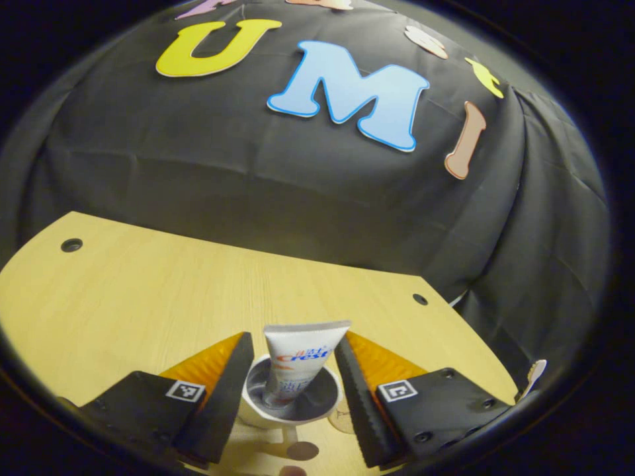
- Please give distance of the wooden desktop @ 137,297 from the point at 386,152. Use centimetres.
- 61.1 centimetres
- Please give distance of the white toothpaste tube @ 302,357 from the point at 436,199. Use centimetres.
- 61.1 centimetres
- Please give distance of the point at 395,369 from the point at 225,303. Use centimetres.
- 30.1 centimetres
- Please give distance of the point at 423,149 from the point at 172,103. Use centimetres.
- 62.6 centimetres
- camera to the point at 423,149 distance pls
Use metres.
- 0.479 metres
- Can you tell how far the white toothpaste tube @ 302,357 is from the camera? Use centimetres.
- 10.0 centimetres
